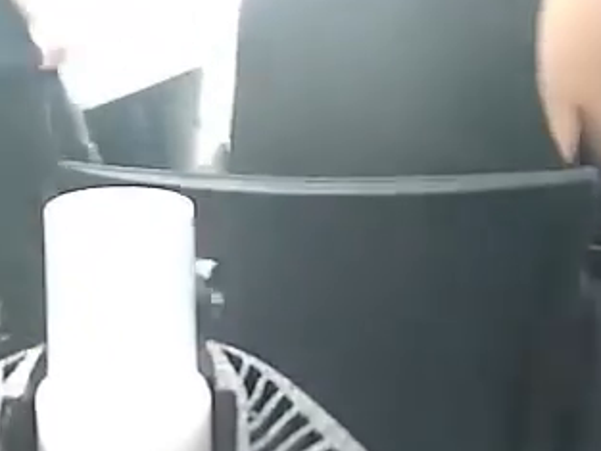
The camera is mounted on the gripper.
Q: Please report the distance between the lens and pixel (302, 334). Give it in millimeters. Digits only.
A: 682
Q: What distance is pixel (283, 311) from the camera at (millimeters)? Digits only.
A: 677
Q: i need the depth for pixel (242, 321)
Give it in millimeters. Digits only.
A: 696
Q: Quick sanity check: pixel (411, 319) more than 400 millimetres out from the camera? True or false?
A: true
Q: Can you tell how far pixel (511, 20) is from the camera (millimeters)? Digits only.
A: 719
